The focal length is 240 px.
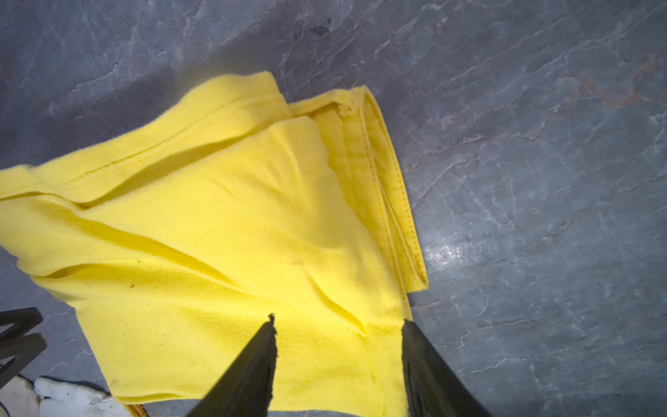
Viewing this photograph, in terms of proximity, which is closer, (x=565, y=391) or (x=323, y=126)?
(x=323, y=126)

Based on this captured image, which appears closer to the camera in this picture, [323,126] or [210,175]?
[210,175]

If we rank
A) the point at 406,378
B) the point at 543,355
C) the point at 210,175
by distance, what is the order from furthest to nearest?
the point at 543,355
the point at 210,175
the point at 406,378

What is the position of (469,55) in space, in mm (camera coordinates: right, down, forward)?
(88, -92, 150)

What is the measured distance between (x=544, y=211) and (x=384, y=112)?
0.127 metres

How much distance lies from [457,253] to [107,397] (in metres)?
0.450

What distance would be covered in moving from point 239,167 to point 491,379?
0.248 m

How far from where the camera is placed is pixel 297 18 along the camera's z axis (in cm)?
16.5

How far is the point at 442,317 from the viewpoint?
0.636ft

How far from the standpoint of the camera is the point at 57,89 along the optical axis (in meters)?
0.221

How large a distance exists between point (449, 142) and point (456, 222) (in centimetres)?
5.5

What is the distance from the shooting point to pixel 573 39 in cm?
13.7

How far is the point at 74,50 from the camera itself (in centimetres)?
20.8

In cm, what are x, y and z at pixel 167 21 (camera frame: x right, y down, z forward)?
(-13.2, -13.8, 18.5)

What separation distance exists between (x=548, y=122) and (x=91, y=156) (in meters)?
0.307

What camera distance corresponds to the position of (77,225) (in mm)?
178

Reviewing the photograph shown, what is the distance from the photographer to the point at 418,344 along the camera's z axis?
8.5cm

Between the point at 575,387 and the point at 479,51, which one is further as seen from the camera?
the point at 575,387

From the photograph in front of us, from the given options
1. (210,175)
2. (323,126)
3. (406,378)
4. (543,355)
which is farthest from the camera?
(543,355)

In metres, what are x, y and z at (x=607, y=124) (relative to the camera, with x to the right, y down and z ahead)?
(0.170, -0.049, 0.143)

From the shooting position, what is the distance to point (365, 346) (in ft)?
0.618

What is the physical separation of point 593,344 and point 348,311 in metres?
0.185

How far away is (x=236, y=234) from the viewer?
0.463 feet
